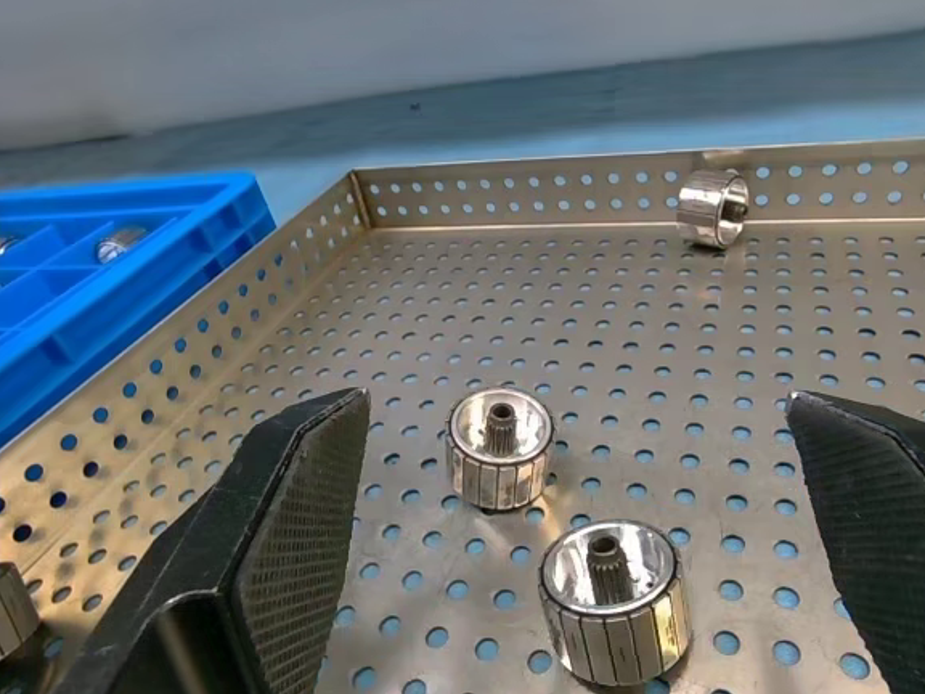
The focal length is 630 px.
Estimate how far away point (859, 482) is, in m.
0.082
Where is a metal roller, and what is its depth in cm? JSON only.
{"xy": [614, 603], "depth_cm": 14.4}
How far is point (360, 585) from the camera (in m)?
0.188
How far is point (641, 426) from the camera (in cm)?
22.0
